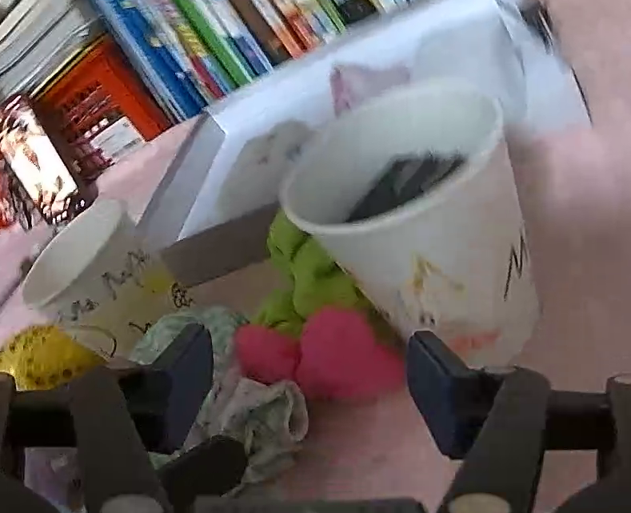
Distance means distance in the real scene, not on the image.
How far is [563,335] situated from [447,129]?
0.293 ft

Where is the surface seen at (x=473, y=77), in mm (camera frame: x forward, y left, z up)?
(285, -81, 89)

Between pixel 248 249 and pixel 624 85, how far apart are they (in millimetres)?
236

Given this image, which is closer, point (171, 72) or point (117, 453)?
point (117, 453)

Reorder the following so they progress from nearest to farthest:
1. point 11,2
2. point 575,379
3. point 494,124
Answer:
1. point 494,124
2. point 575,379
3. point 11,2

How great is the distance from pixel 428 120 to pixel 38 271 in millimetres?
229

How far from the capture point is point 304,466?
0.233 m

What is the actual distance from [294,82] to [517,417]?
0.475m

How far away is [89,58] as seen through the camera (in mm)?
612

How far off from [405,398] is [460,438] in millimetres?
133

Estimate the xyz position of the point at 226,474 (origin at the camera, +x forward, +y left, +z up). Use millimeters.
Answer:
(132, 20, -51)

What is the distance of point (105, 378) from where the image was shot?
93mm

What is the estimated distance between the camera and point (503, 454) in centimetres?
7.1

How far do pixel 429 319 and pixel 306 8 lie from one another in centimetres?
51.9

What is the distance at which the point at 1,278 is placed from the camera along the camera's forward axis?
2.220 feet

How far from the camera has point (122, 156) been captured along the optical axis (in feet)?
2.332

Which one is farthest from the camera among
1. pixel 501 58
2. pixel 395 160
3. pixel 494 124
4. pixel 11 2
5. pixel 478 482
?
pixel 11 2

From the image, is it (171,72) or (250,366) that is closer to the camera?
(250,366)

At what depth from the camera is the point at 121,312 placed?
0.937ft

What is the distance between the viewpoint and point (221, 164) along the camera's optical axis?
20.16 inches

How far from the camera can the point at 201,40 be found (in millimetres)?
654

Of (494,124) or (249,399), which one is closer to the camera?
(494,124)

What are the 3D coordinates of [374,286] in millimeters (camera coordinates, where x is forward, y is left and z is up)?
(187, -19, -9)
